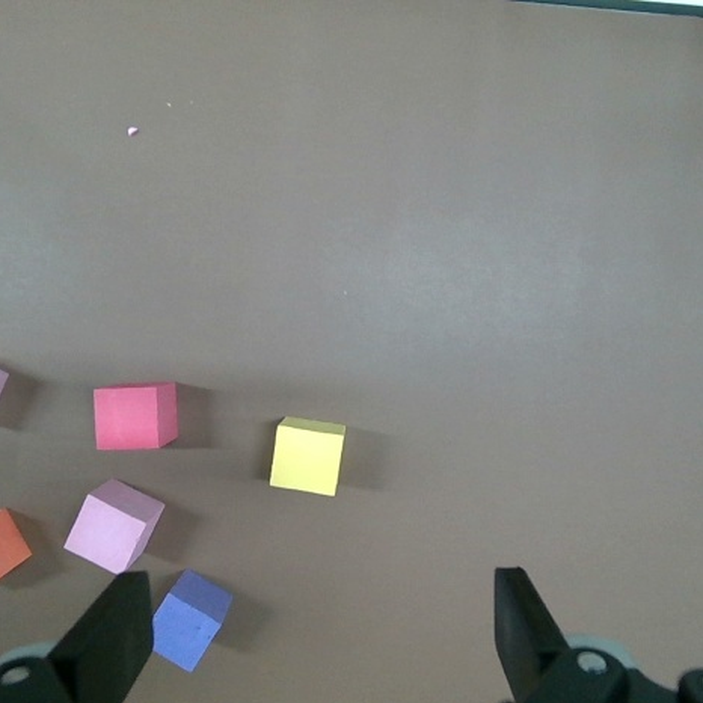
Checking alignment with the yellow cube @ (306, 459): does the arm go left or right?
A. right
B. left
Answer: B.
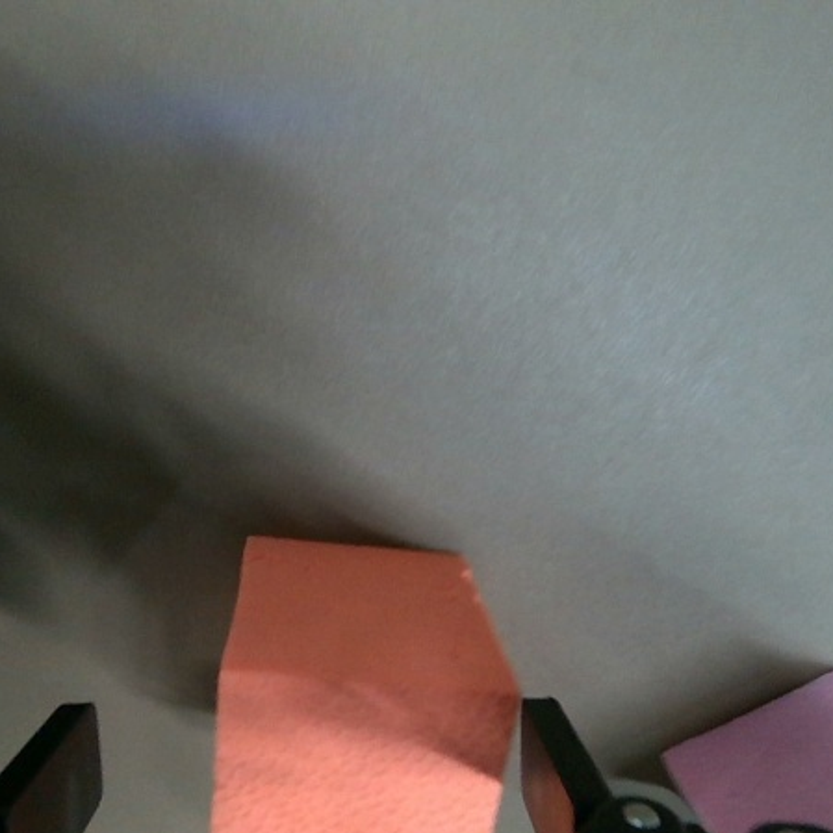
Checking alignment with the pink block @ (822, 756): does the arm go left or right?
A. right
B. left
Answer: A.
